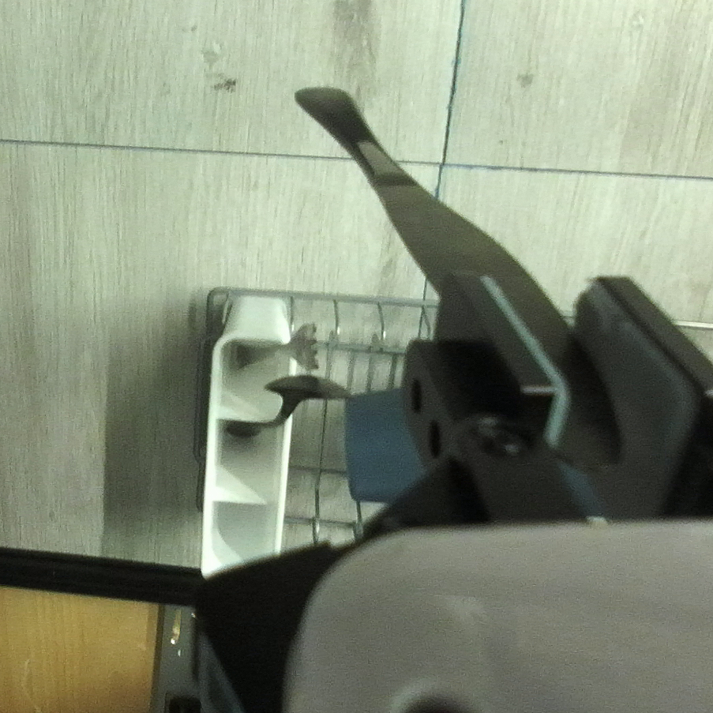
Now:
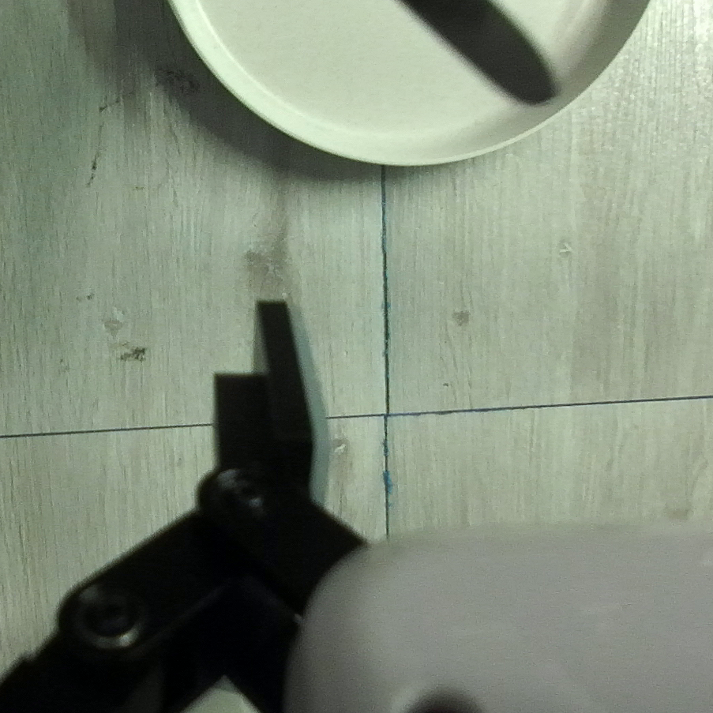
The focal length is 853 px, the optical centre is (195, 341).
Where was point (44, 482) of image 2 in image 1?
[141, 188]
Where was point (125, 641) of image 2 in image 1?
on the gripper
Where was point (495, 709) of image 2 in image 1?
on the gripper
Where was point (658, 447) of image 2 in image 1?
[694, 222]
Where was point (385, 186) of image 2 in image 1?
out of view
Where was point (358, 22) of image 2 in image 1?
out of view
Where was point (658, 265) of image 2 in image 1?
out of view
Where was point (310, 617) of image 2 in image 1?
on the gripper
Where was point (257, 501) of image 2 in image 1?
on the gripper
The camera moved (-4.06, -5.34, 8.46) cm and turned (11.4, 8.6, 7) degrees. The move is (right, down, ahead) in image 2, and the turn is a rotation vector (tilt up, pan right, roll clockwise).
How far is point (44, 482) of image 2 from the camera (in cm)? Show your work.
In image 1: (141, 188)
Lens distortion: small
Corrected for the turn = (141, 188) rotated by (-11.4, -8.6, -7) degrees = (4, 373)
Shift in y = 373 − 482 = -109 px
Pixels from centre = 373 − 341 = 32 px
Depth = (focal length × move down − pixels from centre × move ahead) / shift = (853 × (-5.34) − 32 × 8.46) / (-109) = (-4555.02 − 270.72) / (-109) = -4825.74 / (-109) = 44.3 cm
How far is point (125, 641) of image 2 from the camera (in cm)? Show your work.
In image 1: it moves with the camera, so can't triangulate
Depth ≈ 9.3 cm
